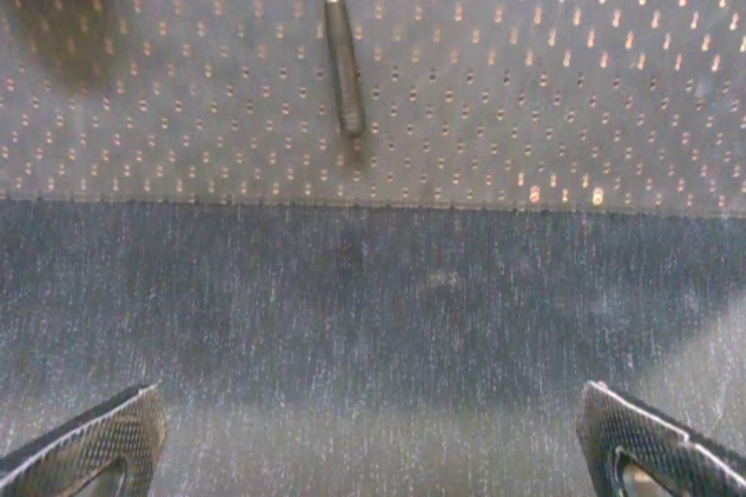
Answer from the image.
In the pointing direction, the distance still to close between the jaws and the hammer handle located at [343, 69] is 26.4 cm.
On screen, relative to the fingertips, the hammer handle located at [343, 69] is higher.
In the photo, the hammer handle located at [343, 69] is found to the left of the gripper.
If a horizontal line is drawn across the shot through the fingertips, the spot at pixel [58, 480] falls below it.
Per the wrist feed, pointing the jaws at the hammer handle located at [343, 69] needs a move up.
